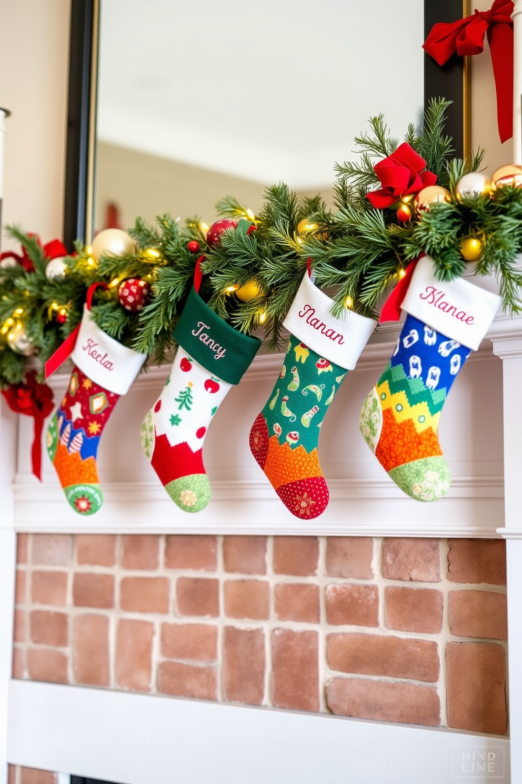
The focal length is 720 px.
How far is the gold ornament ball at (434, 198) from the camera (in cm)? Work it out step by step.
Endpoints: (414, 205), (449, 192)
Real span ≈ 5.8 cm
Span in the image = √((449 − 414)² + (205 − 192)²) = 37 px
Distance = focal length × real span / span in the image = 720 × 5.8 / 37 = 112.9 cm
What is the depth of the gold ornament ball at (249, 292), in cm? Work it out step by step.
Endpoints: (238, 298), (258, 284)
Real span ≈ 4.4 cm
Span in the image = √((258 − 238)² + (298 − 284)²) = 24 px
Distance = focal length × real span / span in the image = 720 × 4.4 / 24 = 132.0 cm
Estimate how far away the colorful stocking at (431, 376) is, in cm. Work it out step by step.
Endpoints: (460, 277), (402, 490)
Real span ≈ 33.9 cm
Span in the image = √((460 − 402)² + (490 − 277)²) = 221 px
Distance = focal length × real span / span in the image = 720 × 33.9 / 221 = 110.4 cm
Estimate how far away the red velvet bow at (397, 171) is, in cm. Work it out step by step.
Endpoints: (368, 200), (424, 159)
Real span ≈ 11.2 cm
Span in the image = √((424 − 368)² + (200 − 159)²) = 69 px
Distance = focal length × real span / span in the image = 720 × 11.2 / 69 = 116.9 cm
